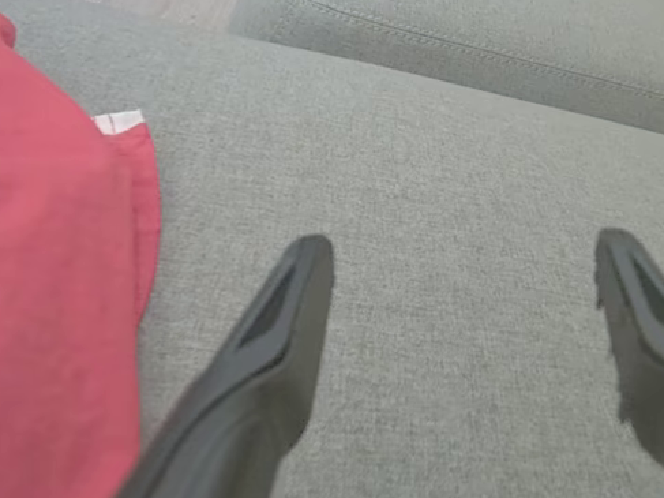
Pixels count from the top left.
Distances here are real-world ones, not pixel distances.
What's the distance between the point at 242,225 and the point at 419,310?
~6.8 cm
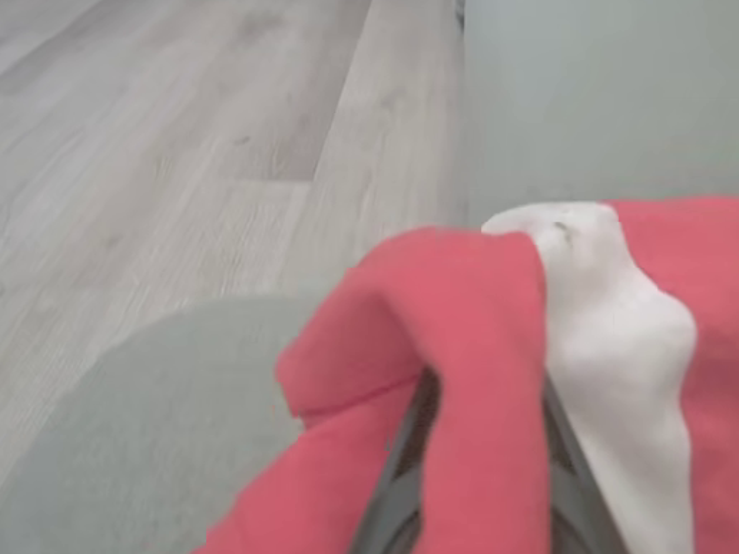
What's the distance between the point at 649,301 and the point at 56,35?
~195.9 cm
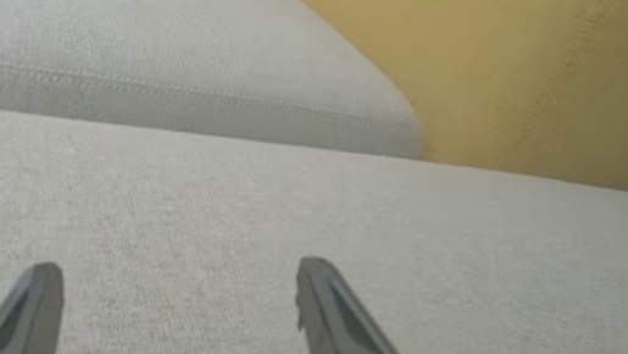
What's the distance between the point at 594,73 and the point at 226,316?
~54.6 cm
